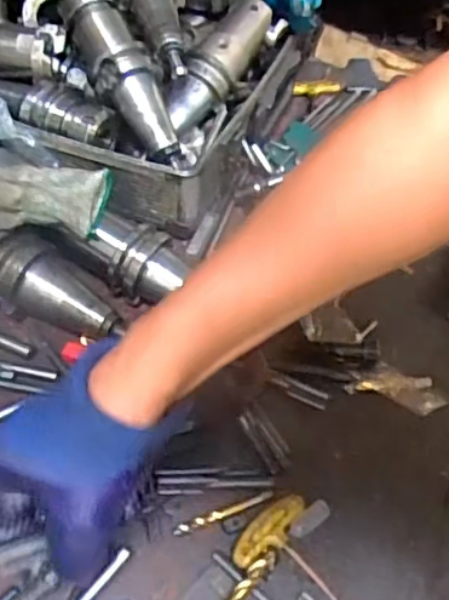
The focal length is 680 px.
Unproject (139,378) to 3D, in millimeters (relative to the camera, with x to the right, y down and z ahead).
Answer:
(-42, 39, 345)

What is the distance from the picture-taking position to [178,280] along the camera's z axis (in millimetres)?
522

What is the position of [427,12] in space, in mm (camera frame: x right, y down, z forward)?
(524, -738, 1687)

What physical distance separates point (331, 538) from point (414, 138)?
0.868 ft

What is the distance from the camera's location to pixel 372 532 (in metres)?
0.459

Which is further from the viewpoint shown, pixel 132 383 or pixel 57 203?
pixel 57 203

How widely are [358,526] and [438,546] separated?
0.168 ft

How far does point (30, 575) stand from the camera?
15.22 inches

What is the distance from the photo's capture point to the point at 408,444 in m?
0.494

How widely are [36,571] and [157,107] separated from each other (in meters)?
0.350

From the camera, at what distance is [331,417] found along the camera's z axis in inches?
19.74

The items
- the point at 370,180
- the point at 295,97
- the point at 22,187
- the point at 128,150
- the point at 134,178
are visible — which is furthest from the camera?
the point at 295,97

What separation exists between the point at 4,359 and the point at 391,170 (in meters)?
0.317

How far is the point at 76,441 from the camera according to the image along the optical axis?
0.349 m

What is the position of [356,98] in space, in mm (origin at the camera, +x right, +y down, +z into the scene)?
(146, -222, 732)

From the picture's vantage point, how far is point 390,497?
1.553ft

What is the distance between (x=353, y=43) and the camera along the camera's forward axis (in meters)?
1.509

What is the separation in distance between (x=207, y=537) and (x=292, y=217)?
0.216 meters

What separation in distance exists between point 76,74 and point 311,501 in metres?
0.411

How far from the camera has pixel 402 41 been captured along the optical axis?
1.668 meters

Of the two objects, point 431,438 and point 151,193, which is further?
point 151,193

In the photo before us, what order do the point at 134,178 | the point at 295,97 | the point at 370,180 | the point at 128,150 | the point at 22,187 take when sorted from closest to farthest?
1. the point at 370,180
2. the point at 22,187
3. the point at 134,178
4. the point at 128,150
5. the point at 295,97

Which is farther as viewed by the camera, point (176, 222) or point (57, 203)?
point (176, 222)
